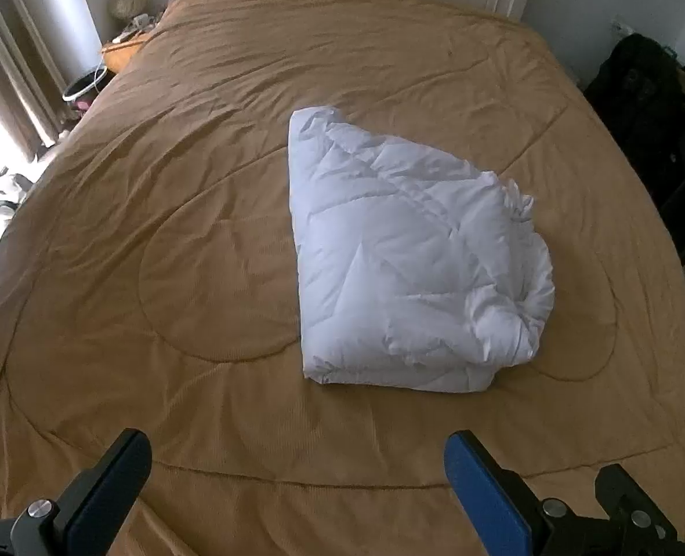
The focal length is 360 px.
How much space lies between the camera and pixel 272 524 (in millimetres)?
295

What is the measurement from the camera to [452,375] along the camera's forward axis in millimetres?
373

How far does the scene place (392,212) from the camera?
38.2 cm

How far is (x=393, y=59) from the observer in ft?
2.575

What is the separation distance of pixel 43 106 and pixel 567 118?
2157 millimetres

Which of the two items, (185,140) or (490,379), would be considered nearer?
(490,379)

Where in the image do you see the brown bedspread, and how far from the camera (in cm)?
(166, 263), 44.4 cm

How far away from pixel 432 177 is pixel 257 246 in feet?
0.797

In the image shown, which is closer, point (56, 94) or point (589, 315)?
point (589, 315)

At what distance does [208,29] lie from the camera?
0.846m

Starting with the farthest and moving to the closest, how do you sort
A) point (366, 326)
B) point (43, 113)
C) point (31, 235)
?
point (43, 113), point (31, 235), point (366, 326)

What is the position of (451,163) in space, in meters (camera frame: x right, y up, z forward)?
(0.142, 0.151, 0.433)

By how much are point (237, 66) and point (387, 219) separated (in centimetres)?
63.1

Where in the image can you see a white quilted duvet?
[413, 263]

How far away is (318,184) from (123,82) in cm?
71.4

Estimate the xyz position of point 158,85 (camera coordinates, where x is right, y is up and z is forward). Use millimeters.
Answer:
(-408, 474, 674)

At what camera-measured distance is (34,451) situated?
0.915 ft

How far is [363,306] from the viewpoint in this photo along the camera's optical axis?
33.7 cm

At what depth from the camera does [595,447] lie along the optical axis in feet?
1.212
